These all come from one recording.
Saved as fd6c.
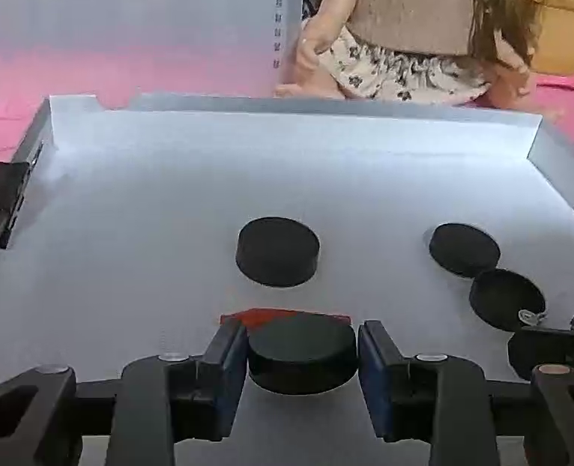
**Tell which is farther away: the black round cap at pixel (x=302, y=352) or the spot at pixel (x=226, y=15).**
The spot at pixel (x=226, y=15)

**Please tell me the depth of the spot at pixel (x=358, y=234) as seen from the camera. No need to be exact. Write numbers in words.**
Ten inches

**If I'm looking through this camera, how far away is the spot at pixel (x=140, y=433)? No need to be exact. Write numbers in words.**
Three inches

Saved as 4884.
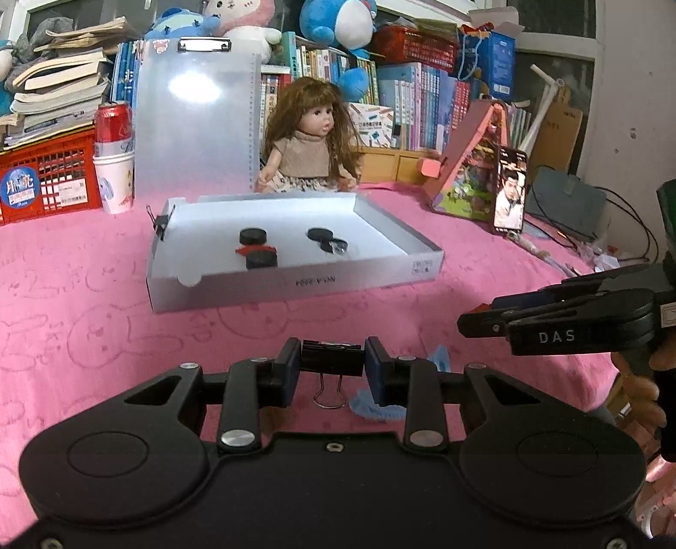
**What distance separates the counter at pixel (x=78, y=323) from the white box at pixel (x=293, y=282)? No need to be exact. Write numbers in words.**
Eight inches

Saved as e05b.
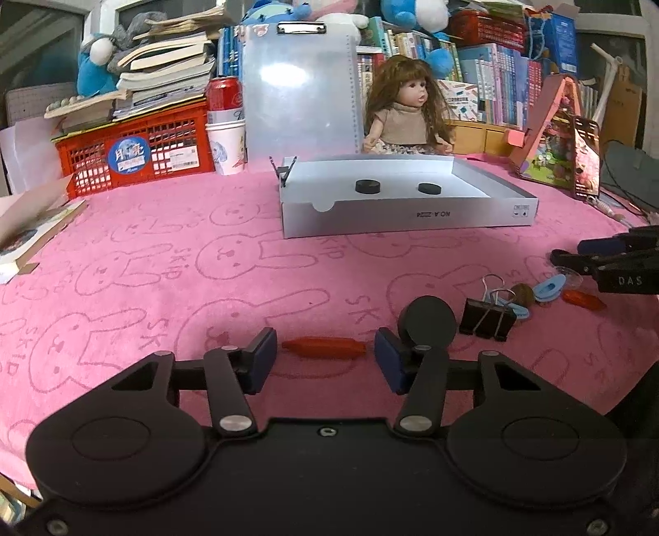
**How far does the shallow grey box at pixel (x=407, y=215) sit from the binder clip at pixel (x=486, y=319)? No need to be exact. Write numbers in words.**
Six inches

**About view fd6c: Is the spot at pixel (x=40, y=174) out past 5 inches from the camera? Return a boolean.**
True

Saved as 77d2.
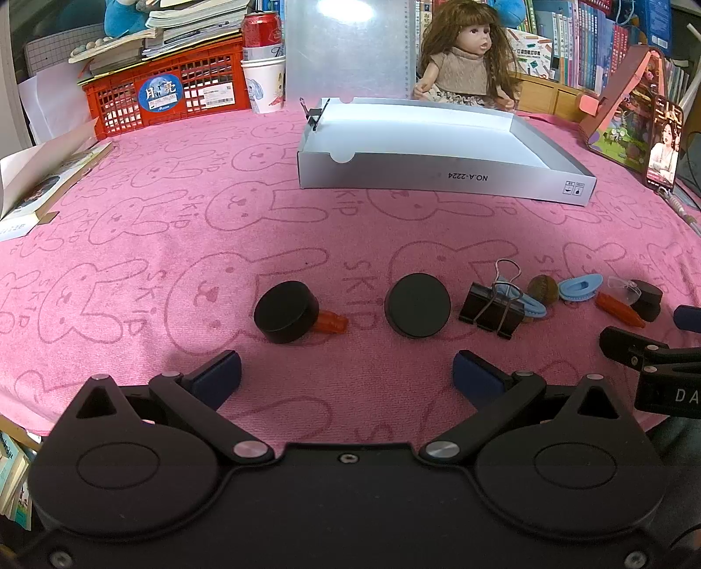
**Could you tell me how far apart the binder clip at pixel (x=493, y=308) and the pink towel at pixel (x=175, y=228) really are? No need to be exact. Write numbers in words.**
Nine inches

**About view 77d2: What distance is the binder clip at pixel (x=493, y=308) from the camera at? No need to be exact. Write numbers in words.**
Six inches

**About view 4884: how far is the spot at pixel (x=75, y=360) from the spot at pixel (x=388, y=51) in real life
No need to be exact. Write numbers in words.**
Thirty-four inches

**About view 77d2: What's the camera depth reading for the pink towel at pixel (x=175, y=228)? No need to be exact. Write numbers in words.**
Nine inches

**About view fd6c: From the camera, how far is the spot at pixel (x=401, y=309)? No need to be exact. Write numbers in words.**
Nine inches

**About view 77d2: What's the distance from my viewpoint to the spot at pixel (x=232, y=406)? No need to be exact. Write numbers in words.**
Five inches

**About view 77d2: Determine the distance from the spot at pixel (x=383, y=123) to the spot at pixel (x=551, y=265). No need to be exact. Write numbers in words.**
Twelve inches

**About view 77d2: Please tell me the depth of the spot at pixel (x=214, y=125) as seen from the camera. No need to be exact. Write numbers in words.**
Eighteen inches

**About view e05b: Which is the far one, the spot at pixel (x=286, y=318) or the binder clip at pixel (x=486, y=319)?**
The spot at pixel (x=286, y=318)

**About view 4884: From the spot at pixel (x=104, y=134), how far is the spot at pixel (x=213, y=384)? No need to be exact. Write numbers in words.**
Nineteen inches

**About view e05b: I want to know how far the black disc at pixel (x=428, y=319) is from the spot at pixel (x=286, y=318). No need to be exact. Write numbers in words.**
Three inches

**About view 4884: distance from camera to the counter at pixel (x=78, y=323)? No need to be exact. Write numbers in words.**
Eight inches

